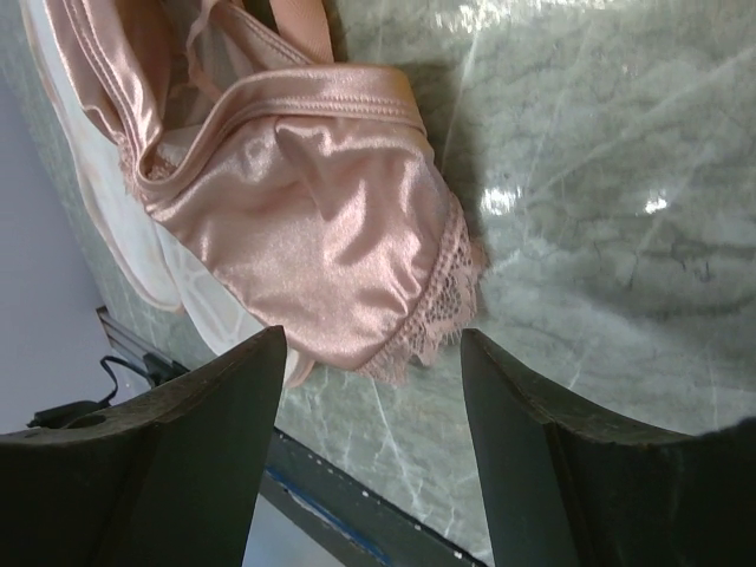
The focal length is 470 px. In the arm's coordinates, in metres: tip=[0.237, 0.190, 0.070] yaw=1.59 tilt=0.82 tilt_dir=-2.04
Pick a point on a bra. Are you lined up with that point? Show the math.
Bra: pixel (281, 158)
Spot straight below the gripper: (470, 277)
Error right in the picture: about -0.063 m
Error up in the picture: about 0.043 m
Picture right, in the arm's axes = (cos(yaw), sin(yaw)) = (cos(1.59), sin(1.59)) = (-0.019, 1.000)
Picture up, in the arm's axes = (-sin(yaw), cos(yaw)) = (-1.000, -0.019)
Move = error right * picture right + error up * picture up = -0.063 * (-0.019, 1.000) + 0.043 * (-1.000, -0.019) = (-0.042, -0.064) m
New position = tip + move = (0.237, 0.190) + (-0.042, -0.064) = (0.195, 0.126) m
Distance to move = sqrt((-0.042)^2 + (-0.064)^2) = 0.077 m
Lined up (within 0.02 m)? 0.077 >= 0.02, so no
